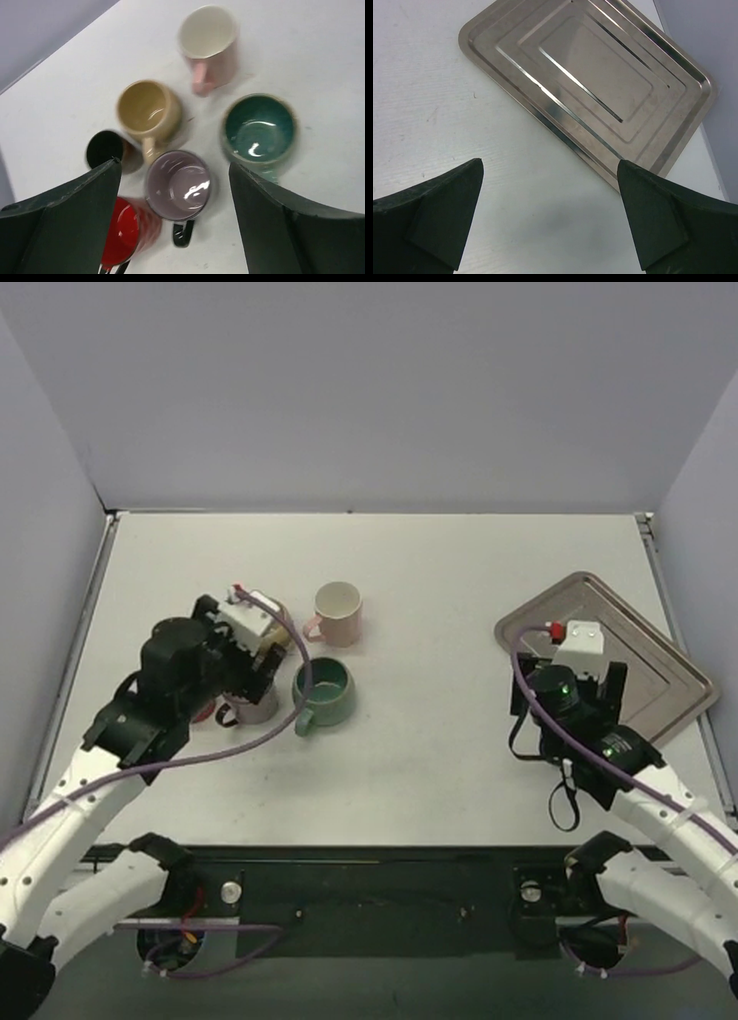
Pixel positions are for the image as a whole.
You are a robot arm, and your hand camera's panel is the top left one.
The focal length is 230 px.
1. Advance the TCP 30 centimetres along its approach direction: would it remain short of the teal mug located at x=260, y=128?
No.
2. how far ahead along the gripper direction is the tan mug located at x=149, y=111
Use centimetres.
21 centimetres.
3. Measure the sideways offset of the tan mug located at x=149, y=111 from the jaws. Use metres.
Left 0.05 metres.
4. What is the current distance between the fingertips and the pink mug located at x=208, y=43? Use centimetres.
24 centimetres.
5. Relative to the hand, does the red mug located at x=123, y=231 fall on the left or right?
Left.
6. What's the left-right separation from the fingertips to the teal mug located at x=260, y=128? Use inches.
Right 5 inches.
